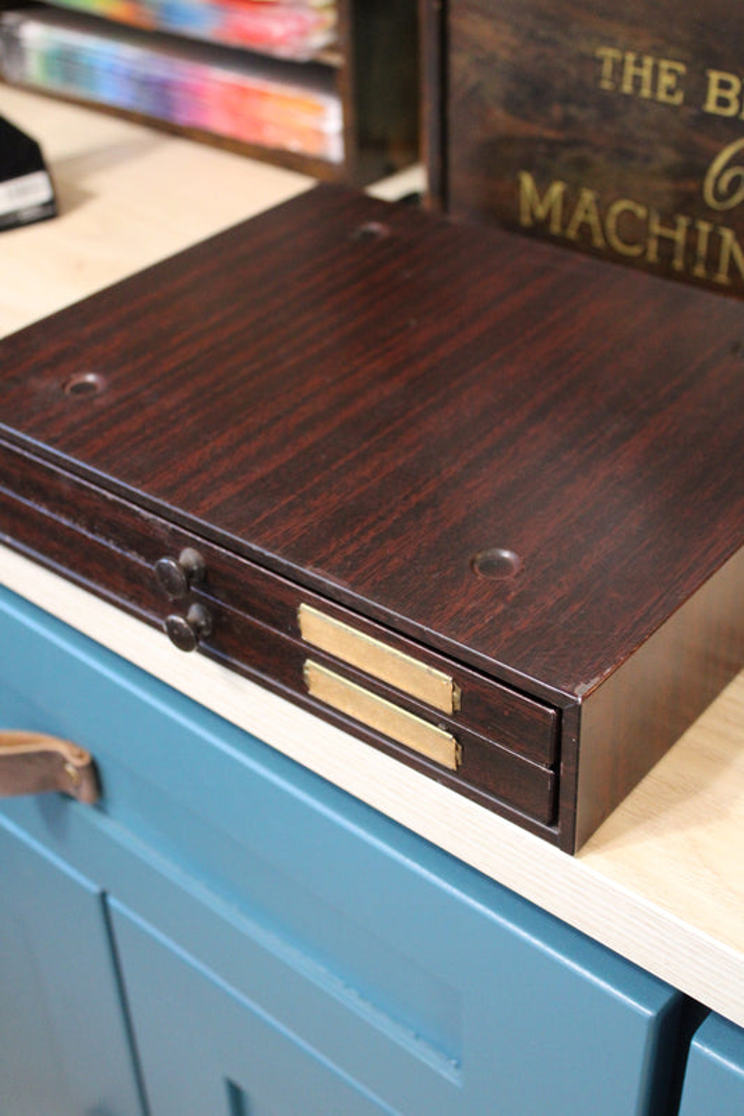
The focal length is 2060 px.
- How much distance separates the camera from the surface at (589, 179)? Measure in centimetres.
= 103.2
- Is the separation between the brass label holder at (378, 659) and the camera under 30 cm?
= no
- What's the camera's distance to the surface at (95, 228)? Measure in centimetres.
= 110.8
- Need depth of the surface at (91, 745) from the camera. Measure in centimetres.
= 94.6
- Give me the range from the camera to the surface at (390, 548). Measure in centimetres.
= 75.4
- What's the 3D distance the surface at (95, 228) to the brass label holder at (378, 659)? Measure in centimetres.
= 44.9
